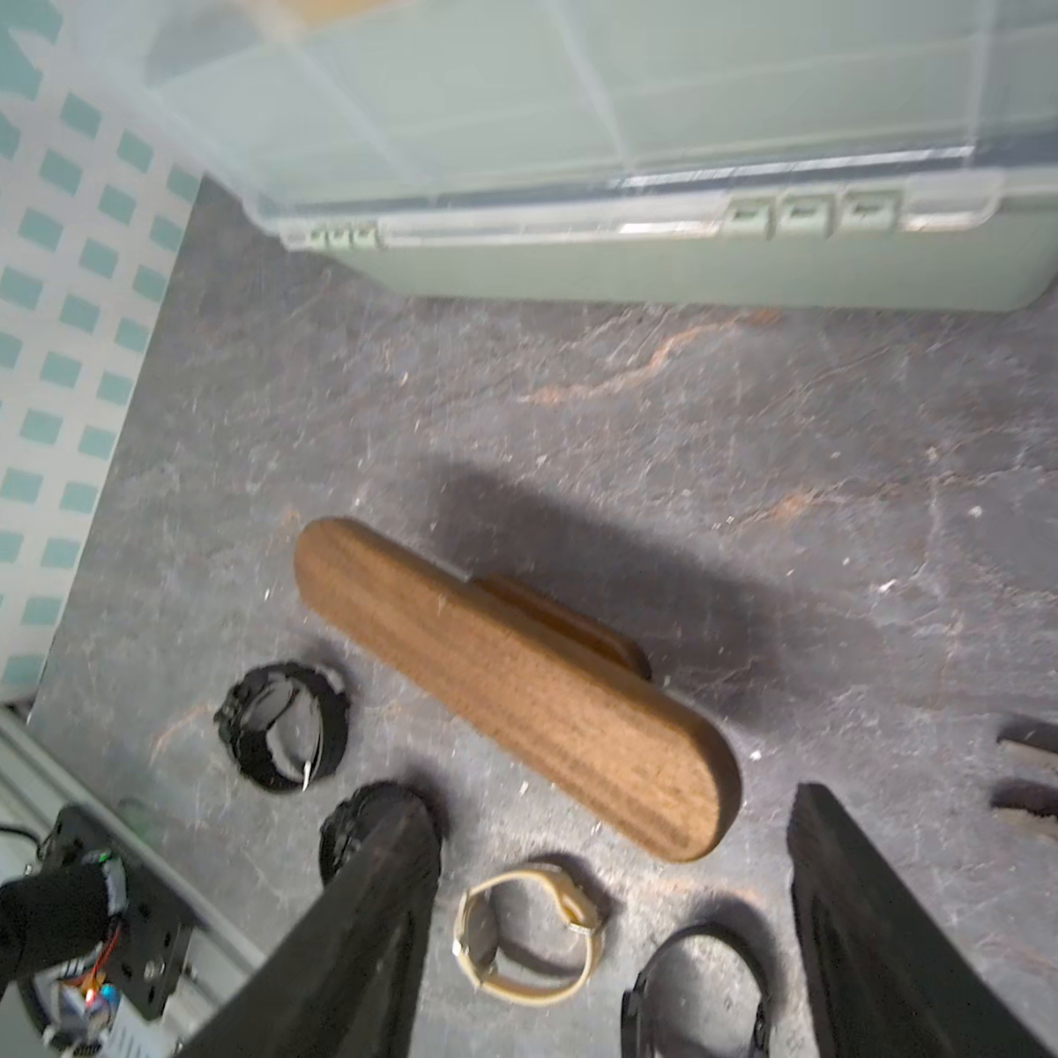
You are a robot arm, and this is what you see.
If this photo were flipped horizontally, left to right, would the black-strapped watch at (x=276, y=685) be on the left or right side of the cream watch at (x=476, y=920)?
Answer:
right
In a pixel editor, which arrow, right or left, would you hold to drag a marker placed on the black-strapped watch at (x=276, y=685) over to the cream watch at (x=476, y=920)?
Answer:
right
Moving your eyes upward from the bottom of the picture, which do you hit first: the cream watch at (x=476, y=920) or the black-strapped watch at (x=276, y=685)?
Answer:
the cream watch
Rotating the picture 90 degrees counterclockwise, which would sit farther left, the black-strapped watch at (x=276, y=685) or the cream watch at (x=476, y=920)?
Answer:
the black-strapped watch
